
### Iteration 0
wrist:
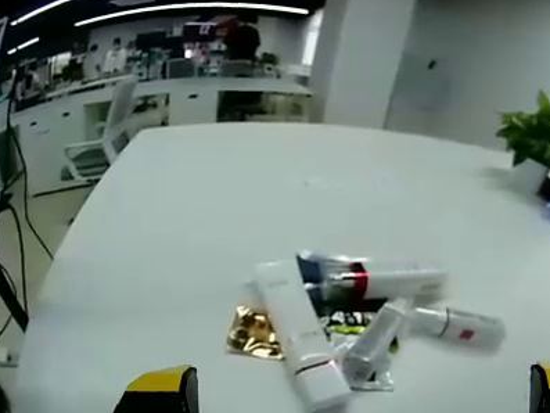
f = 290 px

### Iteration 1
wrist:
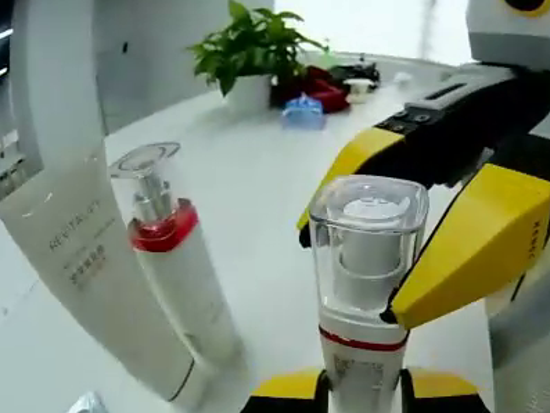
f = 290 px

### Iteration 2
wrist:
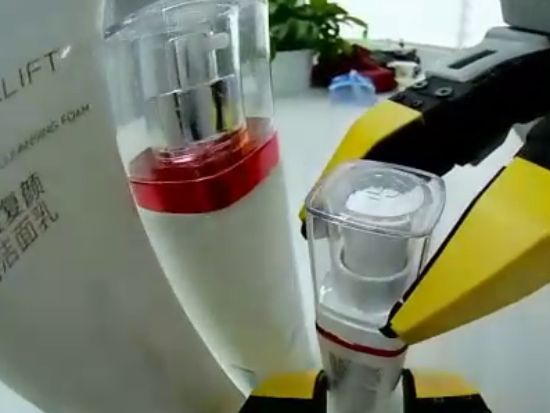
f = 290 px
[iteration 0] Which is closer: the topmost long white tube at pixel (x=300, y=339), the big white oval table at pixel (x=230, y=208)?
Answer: the topmost long white tube

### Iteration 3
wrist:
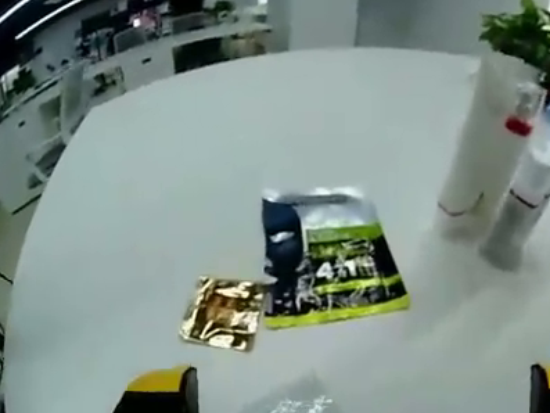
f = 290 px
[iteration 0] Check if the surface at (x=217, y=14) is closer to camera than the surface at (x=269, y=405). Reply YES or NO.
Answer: NO
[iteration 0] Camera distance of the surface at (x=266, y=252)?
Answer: 16.2 inches
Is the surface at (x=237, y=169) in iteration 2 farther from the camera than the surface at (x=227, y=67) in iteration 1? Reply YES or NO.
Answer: NO
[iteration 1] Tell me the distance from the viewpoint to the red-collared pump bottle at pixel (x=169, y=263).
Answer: 6.1 inches
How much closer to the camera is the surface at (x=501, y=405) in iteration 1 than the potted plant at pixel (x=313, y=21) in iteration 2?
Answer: 21.9 inches
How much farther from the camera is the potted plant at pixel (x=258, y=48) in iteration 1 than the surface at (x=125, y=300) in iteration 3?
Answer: 18.8 inches
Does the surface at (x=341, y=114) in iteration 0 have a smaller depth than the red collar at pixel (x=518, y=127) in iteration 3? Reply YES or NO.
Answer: NO
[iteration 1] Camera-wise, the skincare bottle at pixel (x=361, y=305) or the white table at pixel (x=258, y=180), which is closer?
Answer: the skincare bottle
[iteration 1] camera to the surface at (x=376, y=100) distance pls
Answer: 41.7 inches
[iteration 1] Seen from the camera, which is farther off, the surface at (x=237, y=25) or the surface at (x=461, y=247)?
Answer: the surface at (x=237, y=25)
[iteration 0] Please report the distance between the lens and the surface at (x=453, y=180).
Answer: 29.4 inches
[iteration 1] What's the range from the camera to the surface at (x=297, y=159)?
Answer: 21.7 inches
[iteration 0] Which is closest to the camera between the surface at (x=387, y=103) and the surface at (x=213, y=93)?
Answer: the surface at (x=213, y=93)
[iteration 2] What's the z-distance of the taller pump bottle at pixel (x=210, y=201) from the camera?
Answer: 2.6 inches
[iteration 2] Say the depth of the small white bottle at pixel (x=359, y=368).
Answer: 3.0 inches
